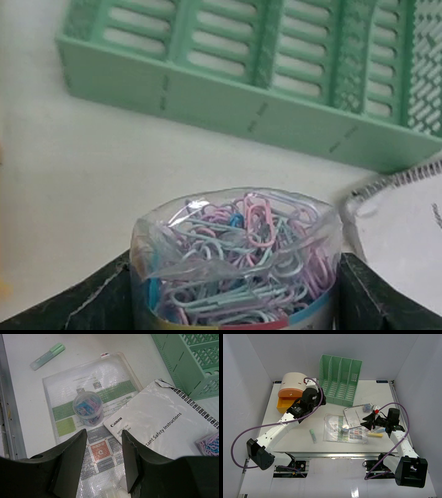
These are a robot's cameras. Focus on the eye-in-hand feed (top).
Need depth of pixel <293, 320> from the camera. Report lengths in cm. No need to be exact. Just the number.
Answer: 11
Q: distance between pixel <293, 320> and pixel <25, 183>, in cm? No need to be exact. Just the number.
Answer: 36
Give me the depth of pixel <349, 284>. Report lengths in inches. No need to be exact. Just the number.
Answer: 4
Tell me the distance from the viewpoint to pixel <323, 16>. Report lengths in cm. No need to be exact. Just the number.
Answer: 53
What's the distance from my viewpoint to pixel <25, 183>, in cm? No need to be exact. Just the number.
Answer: 42
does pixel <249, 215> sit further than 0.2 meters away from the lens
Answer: No
